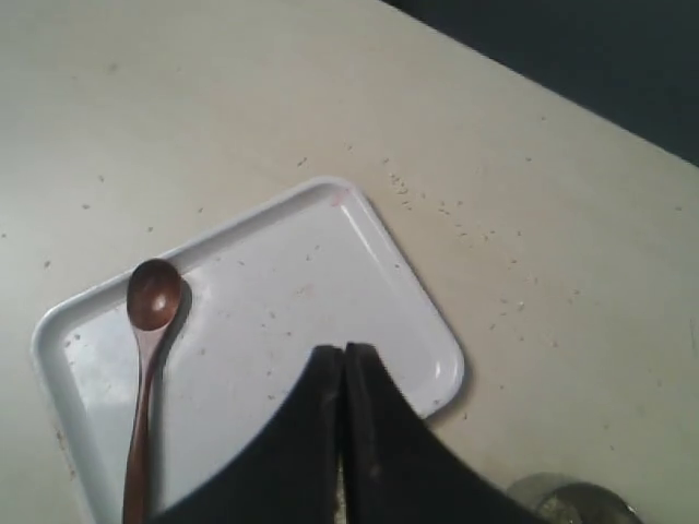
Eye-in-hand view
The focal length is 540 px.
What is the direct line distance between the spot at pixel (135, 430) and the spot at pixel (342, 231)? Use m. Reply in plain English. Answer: 0.198 meters
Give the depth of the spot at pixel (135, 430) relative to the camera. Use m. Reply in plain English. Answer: Close to 0.358 meters.
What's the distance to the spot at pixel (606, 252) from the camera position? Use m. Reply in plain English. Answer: 0.410 meters from the camera.
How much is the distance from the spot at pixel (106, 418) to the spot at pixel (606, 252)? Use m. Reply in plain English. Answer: The distance is about 0.378 meters.
